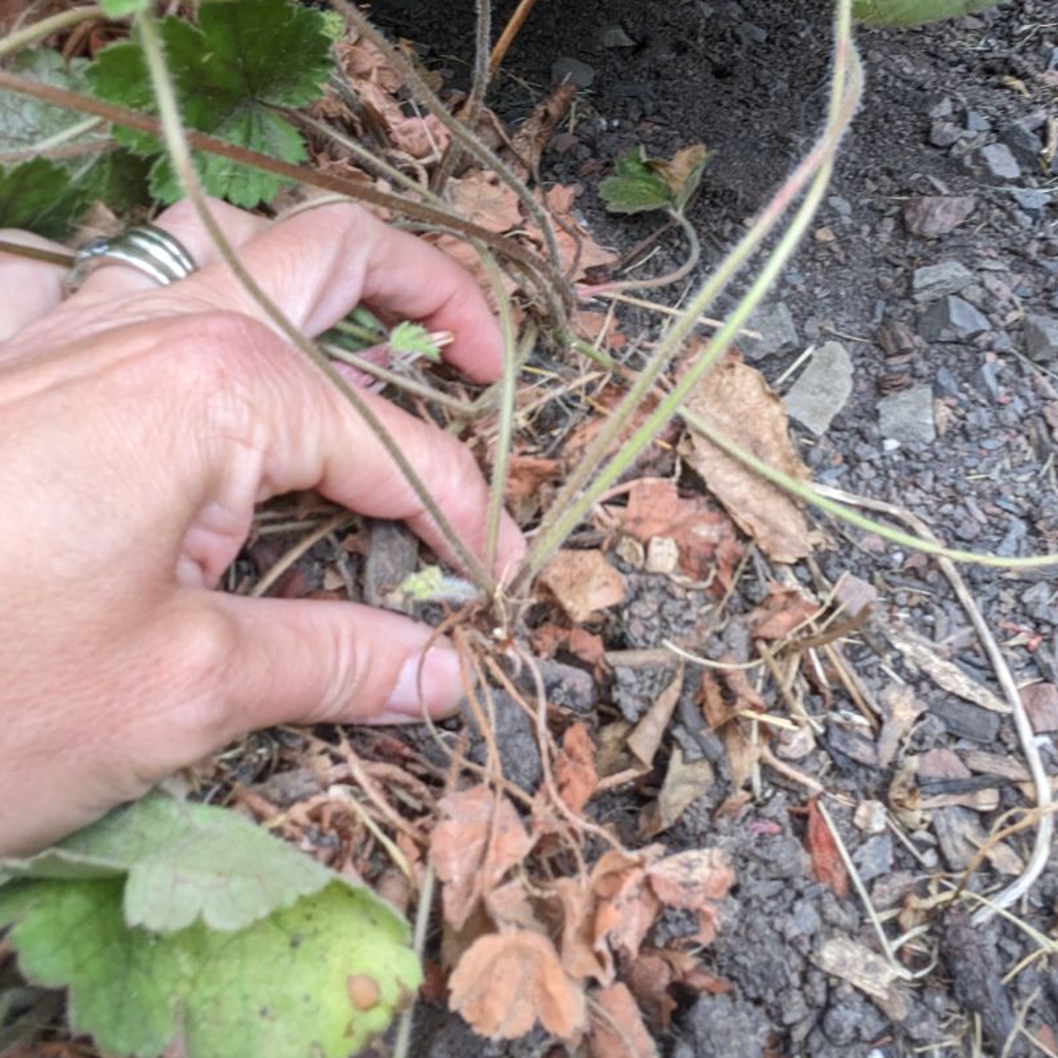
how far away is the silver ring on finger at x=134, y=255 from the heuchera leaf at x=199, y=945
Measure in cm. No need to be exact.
13 centimetres
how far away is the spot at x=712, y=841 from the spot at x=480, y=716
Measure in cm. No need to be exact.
5 centimetres
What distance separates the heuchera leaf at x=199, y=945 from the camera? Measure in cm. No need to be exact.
22 centimetres
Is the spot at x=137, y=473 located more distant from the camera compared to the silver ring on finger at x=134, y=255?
No
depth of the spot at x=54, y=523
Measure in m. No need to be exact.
0.22 metres
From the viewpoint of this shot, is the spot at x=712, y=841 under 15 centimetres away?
No
